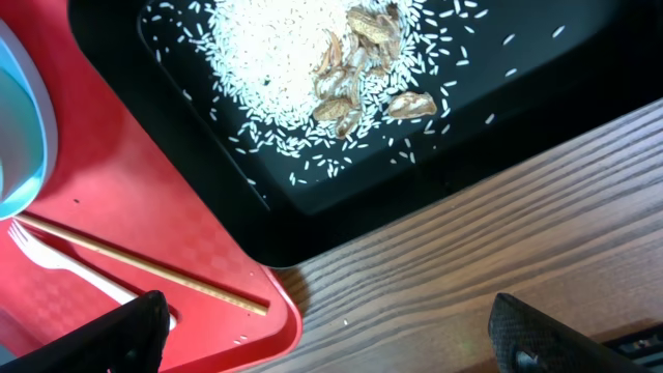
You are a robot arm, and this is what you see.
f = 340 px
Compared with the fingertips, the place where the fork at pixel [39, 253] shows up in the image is higher.
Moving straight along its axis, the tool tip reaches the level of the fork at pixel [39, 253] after 15.2 cm.
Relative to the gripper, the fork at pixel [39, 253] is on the left.
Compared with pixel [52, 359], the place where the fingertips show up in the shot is higher.
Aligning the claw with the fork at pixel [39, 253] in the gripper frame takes 23.8 cm to the left and 9.3 cm down.
